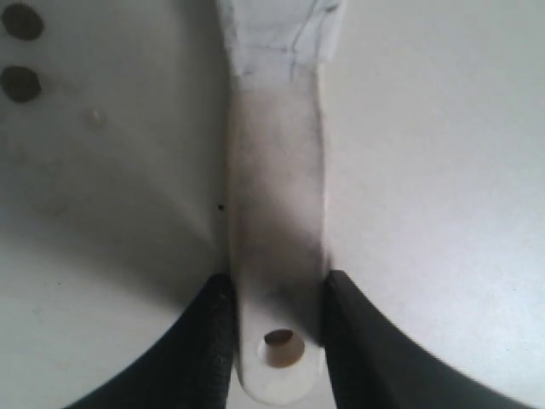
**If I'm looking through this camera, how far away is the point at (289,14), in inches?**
roughly 3.4 in

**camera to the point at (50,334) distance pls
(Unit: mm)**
roughly 120 mm

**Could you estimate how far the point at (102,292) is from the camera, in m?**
roughly 0.117 m

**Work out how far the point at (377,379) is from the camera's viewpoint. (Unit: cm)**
roughly 6.8 cm

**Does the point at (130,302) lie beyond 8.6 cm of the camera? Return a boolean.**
true

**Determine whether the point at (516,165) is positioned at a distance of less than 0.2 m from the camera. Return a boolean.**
true

